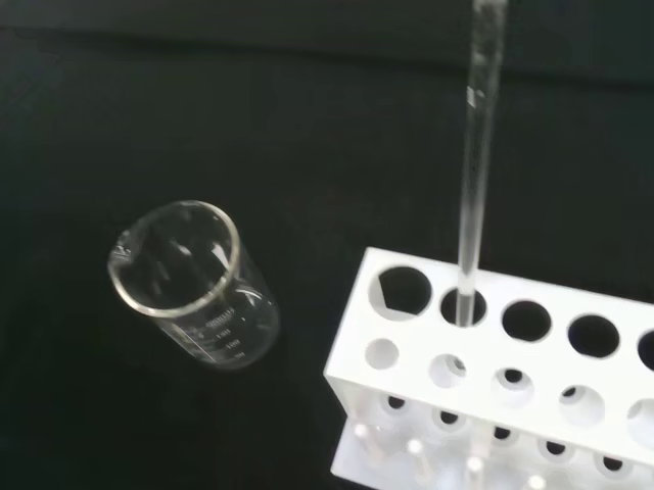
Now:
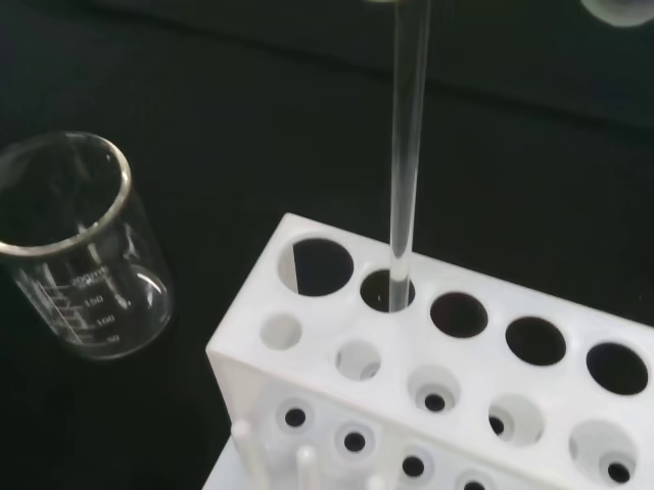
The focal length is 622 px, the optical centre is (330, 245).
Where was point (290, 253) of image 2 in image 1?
[377, 283]
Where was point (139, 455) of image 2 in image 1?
[277, 446]
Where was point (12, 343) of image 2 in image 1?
[158, 365]
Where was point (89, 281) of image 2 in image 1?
[219, 321]
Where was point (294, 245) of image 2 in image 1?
[379, 276]
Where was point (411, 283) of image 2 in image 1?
[480, 296]
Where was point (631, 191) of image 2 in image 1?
out of view
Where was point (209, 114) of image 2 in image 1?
[275, 131]
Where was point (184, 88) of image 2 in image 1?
[248, 108]
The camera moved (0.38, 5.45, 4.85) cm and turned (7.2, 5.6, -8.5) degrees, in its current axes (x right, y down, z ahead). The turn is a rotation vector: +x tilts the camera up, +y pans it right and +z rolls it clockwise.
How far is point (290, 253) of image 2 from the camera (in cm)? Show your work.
Same point in image 1: (377, 283)
Lens distortion: small
With the camera's turn undone = (377, 283) rotated by (-7.2, -5.6, 8.5) degrees = (304, 364)
Disparity in y = 364 - 253 = 111 px
Pixels from centre = 364 - 245 = 119 px
Depth = (focal length * move down - pixels from centre * move ahead) / disparity = (622 * 5.45 - 119 * 4.85) / 111 = (3389.9 - 577.15) / 111 = 2812.75 / 111 = 25.3 cm
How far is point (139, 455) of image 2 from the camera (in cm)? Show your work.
Same point in image 1: (277, 446)
Lens distortion: small
With the camera's turn undone = (277, 446) rotated by (-7.2, -5.6, 8.5) degrees = (174, 525)
Disparity in y = 525 - 455 = 70 px
Pixels from centre = 525 - 245 = 280 px
Depth = (focal length * move down - pixels from centre * move ahead) / disparity = (622 * 5.45 - 280 * 4.85) / 70 = (3389.9 - 1358) / 70 = 2031.9 / 70 = 29.0 cm
